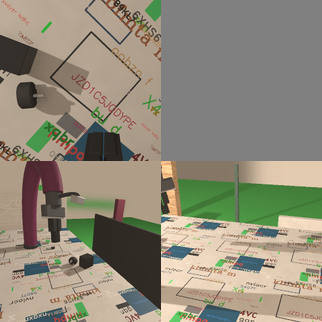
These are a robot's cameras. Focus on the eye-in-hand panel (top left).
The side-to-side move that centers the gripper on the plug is 11 cm left.
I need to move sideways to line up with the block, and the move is 12 cm left.
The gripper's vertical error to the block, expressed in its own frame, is 7 cm up.
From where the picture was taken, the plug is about 25 cm away.
